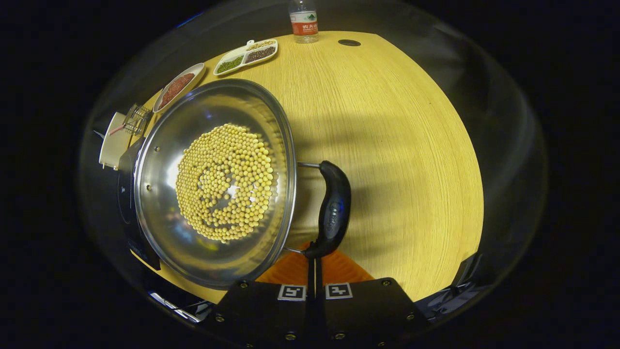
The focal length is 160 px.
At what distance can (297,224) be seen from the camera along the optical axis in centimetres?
16.6

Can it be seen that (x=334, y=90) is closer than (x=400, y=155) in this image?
No

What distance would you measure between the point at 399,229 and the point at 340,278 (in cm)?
11.1

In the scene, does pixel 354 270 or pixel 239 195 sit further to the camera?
pixel 239 195

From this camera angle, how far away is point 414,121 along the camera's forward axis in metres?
0.176

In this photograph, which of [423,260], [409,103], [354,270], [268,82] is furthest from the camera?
[268,82]

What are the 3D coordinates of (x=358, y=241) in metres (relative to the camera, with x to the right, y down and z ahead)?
(0.053, 0.078, 0.153)

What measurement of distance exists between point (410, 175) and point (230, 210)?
0.749 ft

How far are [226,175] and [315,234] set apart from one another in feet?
0.451

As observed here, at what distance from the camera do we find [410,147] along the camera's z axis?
170mm

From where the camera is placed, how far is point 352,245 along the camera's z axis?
154mm

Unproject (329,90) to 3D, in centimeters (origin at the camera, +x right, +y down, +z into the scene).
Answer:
(2.9, -15.1, 19.8)

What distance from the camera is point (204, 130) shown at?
0.635 ft

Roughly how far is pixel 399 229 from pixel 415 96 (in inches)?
9.49

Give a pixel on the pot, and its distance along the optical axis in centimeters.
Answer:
(213, 184), 17.7 centimeters

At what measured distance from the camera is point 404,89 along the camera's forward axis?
0.618ft

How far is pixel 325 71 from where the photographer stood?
20.8 cm

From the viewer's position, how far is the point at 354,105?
0.189m
